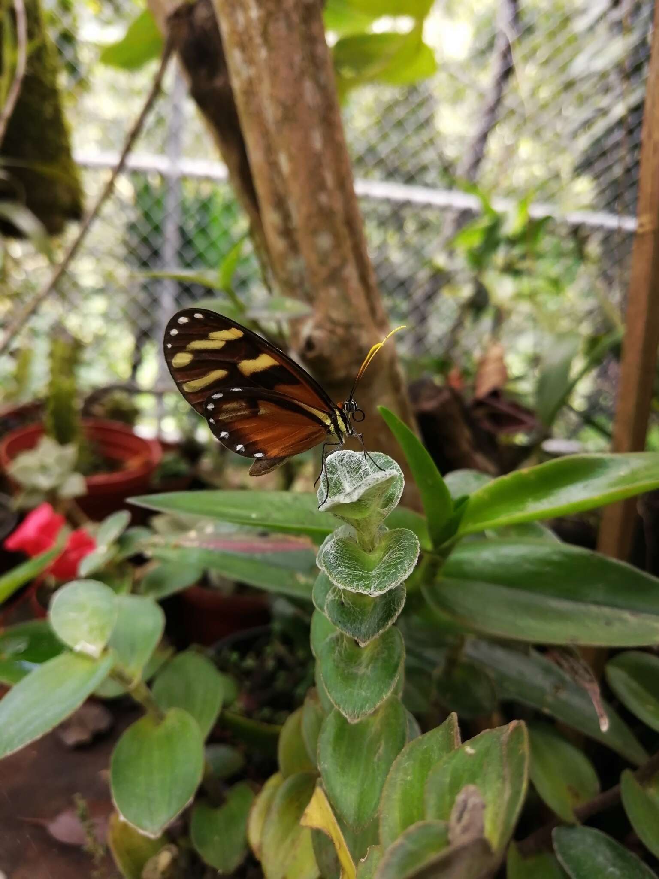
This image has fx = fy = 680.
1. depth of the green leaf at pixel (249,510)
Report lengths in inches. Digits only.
6.0
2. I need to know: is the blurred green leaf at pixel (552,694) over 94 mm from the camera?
Yes.
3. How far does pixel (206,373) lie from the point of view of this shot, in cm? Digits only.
16.4
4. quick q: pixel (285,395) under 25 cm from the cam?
Yes.
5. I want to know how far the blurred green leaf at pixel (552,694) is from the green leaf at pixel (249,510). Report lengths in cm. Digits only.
8.6
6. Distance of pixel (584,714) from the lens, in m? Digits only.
0.158
